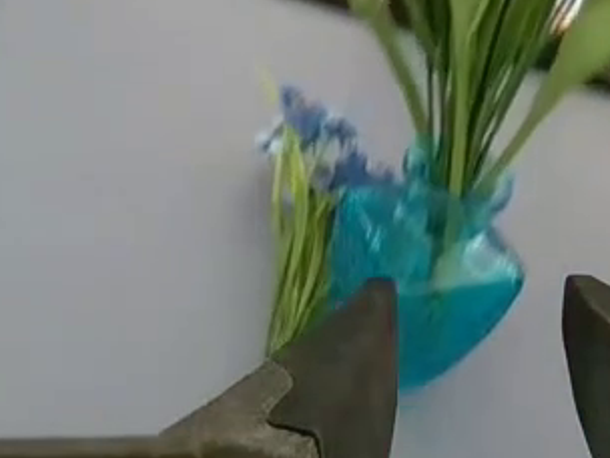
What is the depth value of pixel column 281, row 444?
Approx. 5.8 cm.
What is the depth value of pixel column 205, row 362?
Approx. 32.4 cm.
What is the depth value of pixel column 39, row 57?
Approx. 47.4 cm.
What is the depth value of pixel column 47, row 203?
Approx. 38.0 cm.
